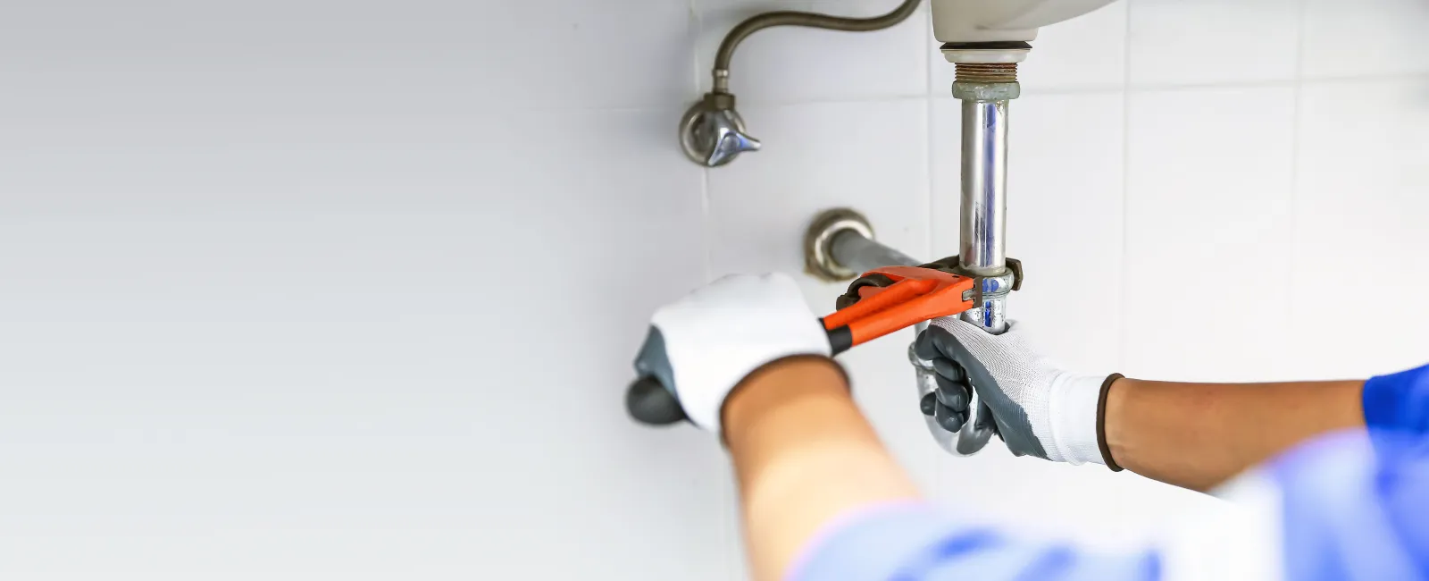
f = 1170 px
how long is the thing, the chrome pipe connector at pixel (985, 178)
205 mm
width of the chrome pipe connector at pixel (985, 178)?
32 mm
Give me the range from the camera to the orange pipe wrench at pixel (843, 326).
748 mm
